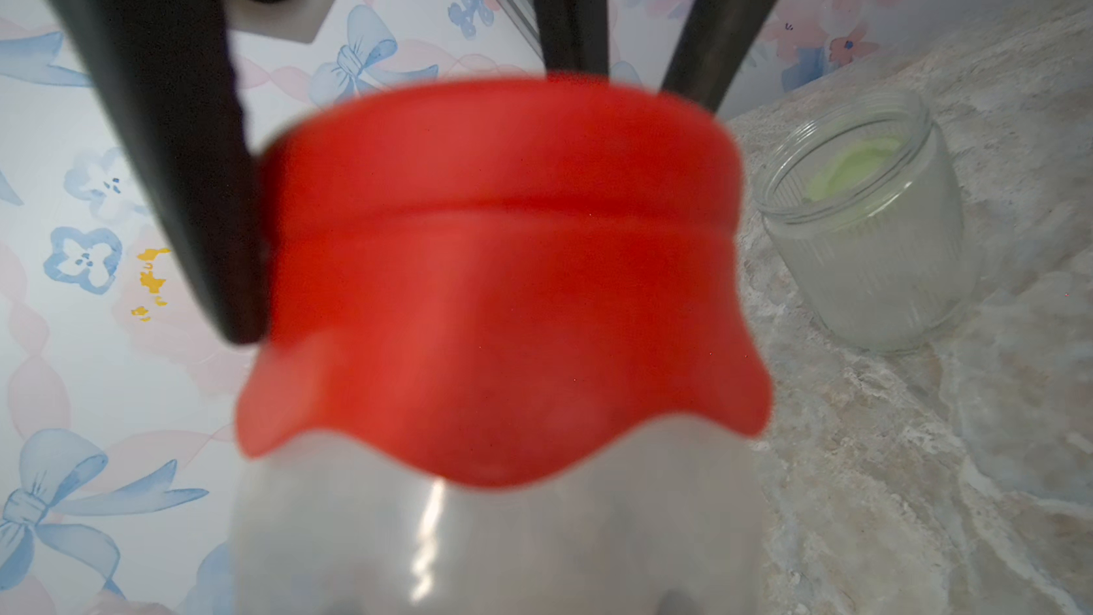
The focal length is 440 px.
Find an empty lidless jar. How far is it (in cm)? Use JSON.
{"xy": [871, 225], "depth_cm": 21.5}
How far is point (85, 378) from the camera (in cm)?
43.1
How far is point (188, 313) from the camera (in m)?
0.470
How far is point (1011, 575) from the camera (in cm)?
19.6
